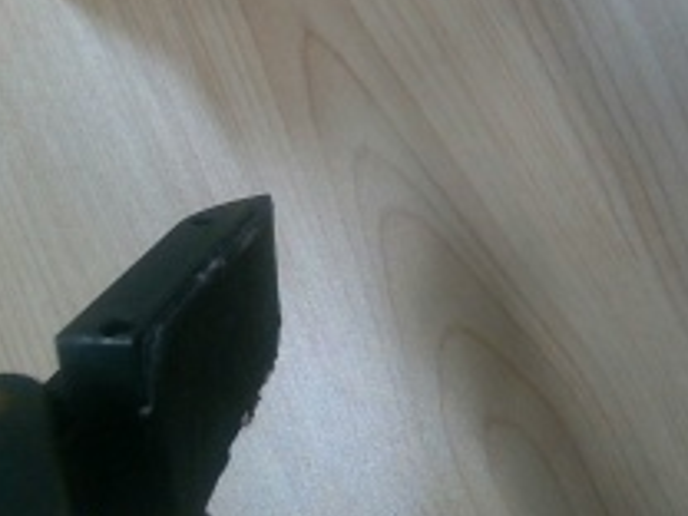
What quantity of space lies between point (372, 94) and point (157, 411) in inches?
4.34

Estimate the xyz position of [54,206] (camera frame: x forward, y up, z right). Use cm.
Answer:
(18.0, 1.2, -6.6)

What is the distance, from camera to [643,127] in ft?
0.501

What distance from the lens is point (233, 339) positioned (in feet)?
0.290

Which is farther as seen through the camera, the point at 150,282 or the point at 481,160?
the point at 481,160

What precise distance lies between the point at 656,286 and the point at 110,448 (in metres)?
0.120

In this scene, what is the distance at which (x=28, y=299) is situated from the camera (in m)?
0.180

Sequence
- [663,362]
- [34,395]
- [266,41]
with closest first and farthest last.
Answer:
[34,395] < [663,362] < [266,41]

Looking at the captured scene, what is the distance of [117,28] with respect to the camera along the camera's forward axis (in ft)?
0.585

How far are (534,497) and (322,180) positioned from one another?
8.5cm

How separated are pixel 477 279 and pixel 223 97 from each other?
0.073 meters

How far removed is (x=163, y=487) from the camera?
74 millimetres

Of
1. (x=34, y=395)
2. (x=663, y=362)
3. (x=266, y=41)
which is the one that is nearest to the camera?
(x=34, y=395)

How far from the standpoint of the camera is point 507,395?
15.7 centimetres

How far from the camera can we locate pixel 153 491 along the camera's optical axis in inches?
2.91

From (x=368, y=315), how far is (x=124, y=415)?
9.7 centimetres

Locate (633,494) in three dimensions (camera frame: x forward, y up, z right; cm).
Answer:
(15.1, -5.2, 6.3)

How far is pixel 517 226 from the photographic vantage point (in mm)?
158

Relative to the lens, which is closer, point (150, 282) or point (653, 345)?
point (150, 282)

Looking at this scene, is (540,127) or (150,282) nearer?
(150,282)

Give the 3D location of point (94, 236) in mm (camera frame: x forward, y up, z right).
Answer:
(178, 5, -57)

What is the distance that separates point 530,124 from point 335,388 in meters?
0.074

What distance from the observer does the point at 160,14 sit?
0.578ft
